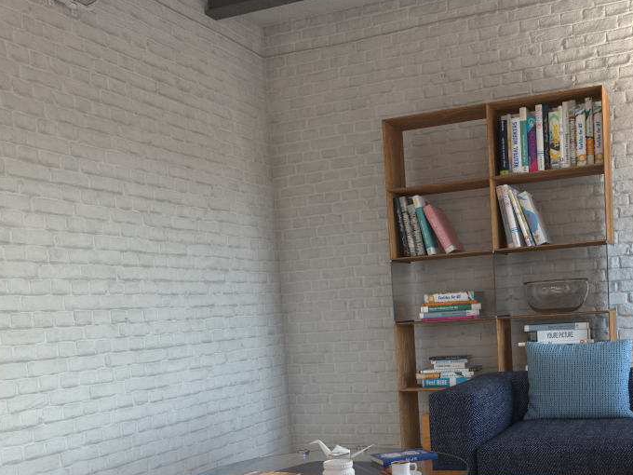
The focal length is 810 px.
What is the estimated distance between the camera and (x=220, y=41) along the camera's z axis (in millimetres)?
5560

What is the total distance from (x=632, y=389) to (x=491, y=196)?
4.95 feet

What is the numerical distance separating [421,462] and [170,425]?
6.48 feet

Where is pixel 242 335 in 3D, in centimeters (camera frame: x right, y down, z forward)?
(-49, 64, 537)

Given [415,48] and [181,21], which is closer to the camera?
[181,21]

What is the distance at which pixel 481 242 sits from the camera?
209 inches

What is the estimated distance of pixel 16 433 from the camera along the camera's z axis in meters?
3.59

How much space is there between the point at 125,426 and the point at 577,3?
362 cm

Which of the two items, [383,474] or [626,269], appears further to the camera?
[626,269]

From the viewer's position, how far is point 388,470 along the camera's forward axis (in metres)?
2.83

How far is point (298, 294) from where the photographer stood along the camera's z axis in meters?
5.87

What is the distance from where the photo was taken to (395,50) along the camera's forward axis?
565cm

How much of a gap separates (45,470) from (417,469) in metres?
1.82

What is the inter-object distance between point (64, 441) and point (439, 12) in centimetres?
354

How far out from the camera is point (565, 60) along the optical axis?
5147 mm

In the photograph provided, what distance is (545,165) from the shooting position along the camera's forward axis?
4822mm

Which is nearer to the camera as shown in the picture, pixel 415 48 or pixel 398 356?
pixel 398 356

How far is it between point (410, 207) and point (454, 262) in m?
0.50

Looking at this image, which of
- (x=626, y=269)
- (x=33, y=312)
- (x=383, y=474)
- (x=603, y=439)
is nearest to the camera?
(x=383, y=474)

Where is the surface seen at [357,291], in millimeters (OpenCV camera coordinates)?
(287, 368, 5665)

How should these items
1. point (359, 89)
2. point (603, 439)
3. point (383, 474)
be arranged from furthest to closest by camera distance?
point (359, 89), point (603, 439), point (383, 474)

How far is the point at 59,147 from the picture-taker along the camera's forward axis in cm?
411

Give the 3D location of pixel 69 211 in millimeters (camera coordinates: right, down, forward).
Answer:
(-1184, -109, 4104)
